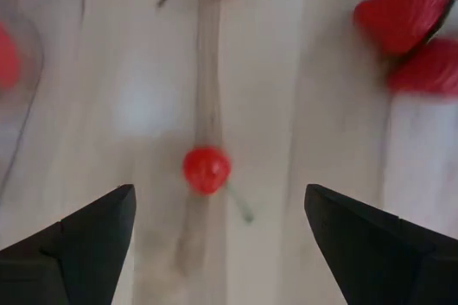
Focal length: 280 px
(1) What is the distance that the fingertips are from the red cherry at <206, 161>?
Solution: The gap is 4.0 cm.
